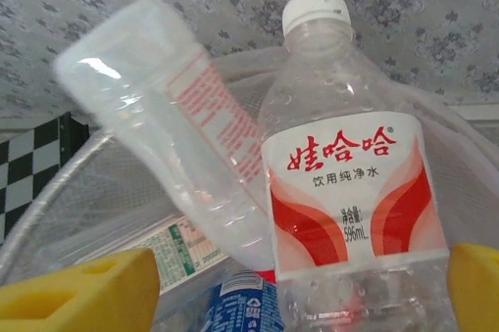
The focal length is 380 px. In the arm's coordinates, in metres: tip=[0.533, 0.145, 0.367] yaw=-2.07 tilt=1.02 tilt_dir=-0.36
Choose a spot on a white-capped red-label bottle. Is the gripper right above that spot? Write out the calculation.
White-capped red-label bottle: pixel (349, 199)
Spot straight below the gripper: (325, 284)
Offset right in the image ≈ 0.011 m
Offset up in the image ≈ 0.024 m
Image right, in the arm's axes = (cos(yaw), sin(yaw)) = (cos(-2.07), sin(-2.07)) = (-0.479, -0.878)
Image up, in the arm's axes = (-sin(yaw), cos(yaw)) = (0.878, -0.479)
Move = offset right × image right + offset up × image up = 0.011 × (-0.479, -0.878) + 0.024 × (0.878, -0.479) = (0.016, -0.021) m
Target = tip + move = (0.533, 0.145) + (0.016, -0.021) = (0.549, 0.124) m
Distance to move = √(0.016² + (-0.021)²) = 0.026 m
Lined up (within 0.02 m)? 0.026 ≥ 0.02, so no
